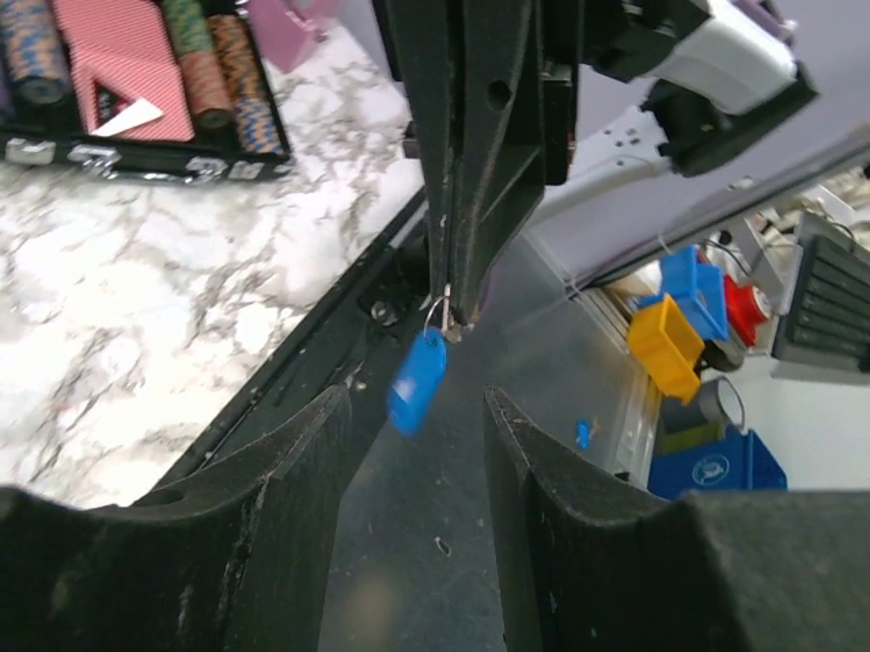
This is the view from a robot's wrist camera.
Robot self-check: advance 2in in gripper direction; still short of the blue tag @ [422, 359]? No.
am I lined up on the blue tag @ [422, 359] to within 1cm No.
